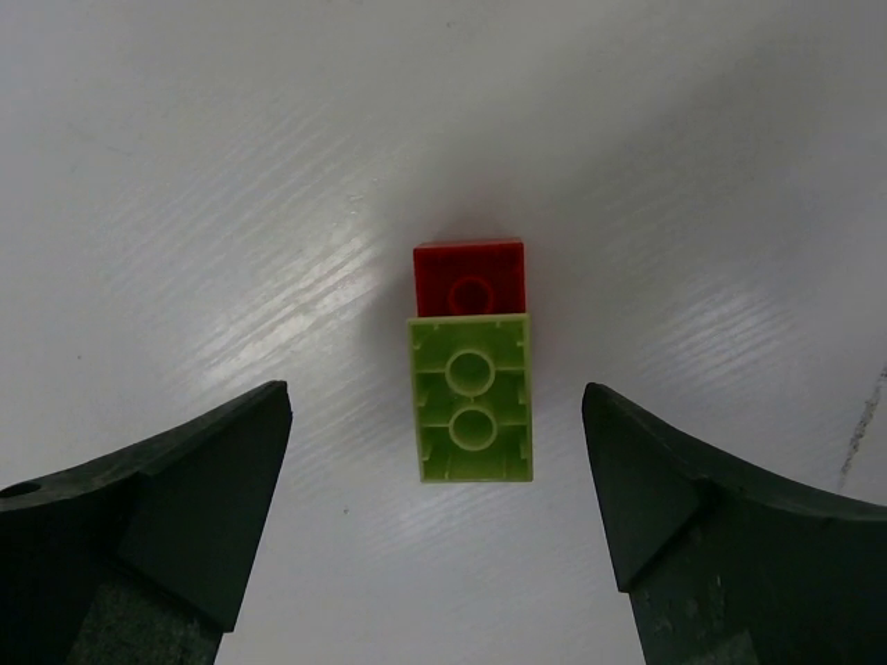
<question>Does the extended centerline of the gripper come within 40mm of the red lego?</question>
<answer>yes</answer>
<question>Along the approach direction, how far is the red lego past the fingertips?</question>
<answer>32mm more.</answer>
